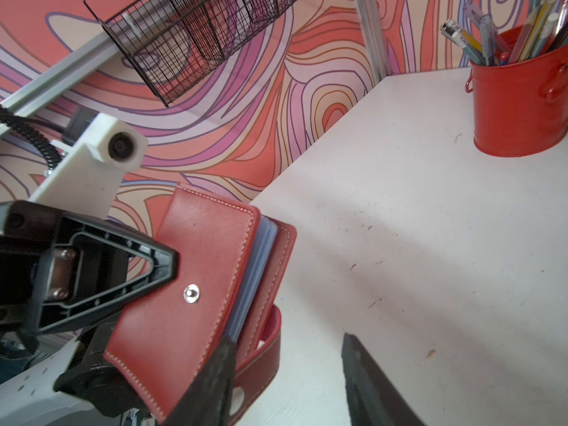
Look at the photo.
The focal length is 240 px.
Which side edge, left or right, could the red pen cup seen at (519, 107) reach with the shorter sideways trip? Format: JSON
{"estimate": "right"}
To push the red pen cup seen at (519, 107) away from the gripper, which side of it should your hand go on, left or right, as seen from the camera? Format: JSON
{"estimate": "left"}
